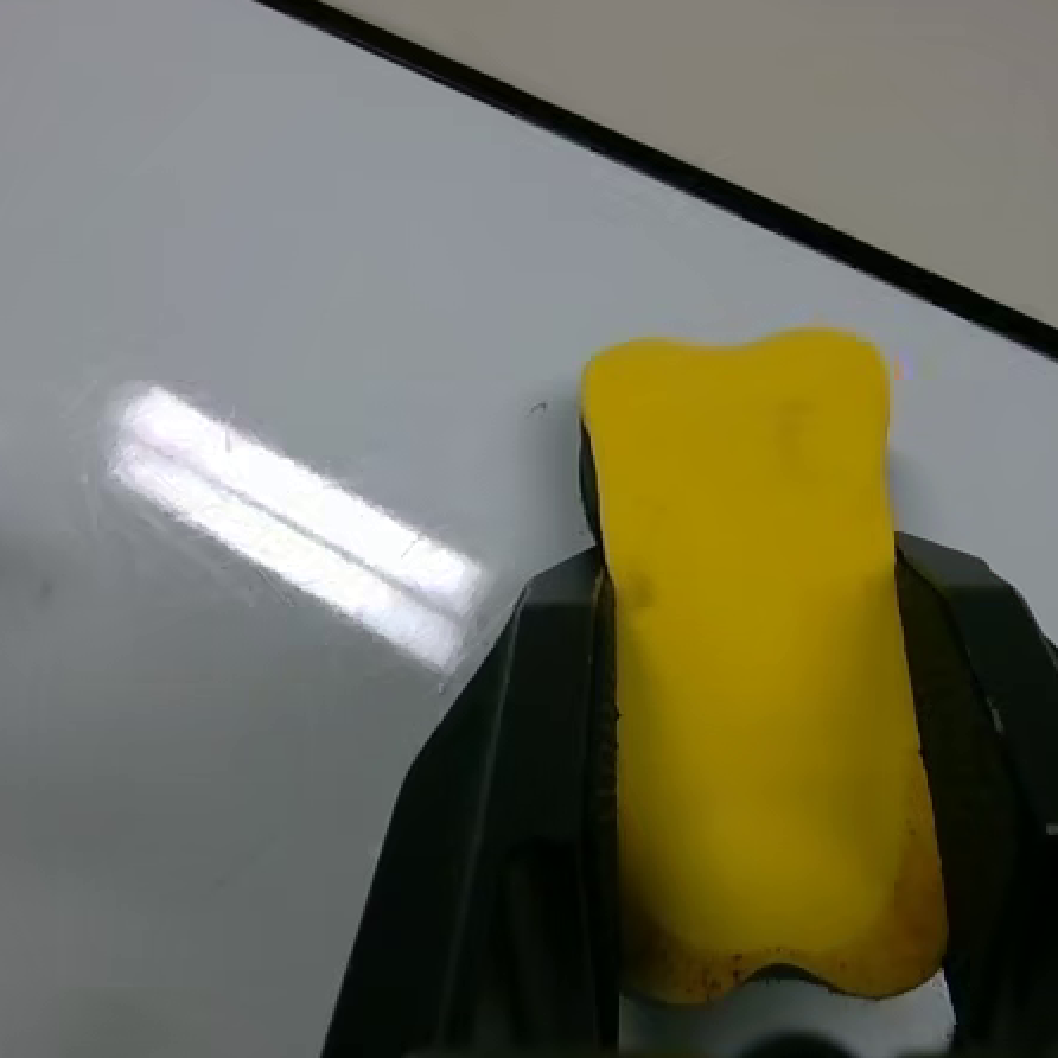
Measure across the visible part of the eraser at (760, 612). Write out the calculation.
Real size: about 6.2 cm
Endpoints: (740, 344), (787, 964)
Size in the image = sqrt((787 - 740)^2 + (964 - 344)^2) = 622 px
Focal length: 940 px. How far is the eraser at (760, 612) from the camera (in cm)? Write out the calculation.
Distance = focal length * real size / size in the image = 940 * 6.2 / 622 = 9.4 cm
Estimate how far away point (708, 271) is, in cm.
12.7
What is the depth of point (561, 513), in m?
0.114
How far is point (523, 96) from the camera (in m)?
0.135
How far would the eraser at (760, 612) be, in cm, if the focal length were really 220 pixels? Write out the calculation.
Distance = focal length * real size / size in the image = 220 * 6.2 / 622 = 2.2 cm
